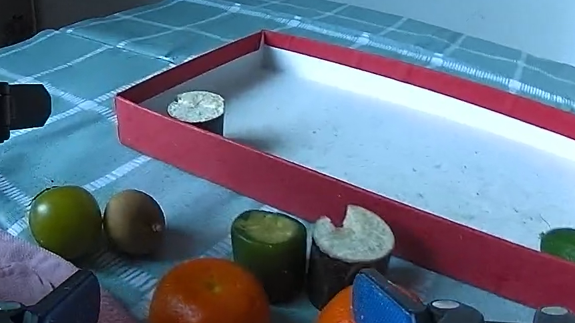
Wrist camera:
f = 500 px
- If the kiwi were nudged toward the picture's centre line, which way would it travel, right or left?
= right
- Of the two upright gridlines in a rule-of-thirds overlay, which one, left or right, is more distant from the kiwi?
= right
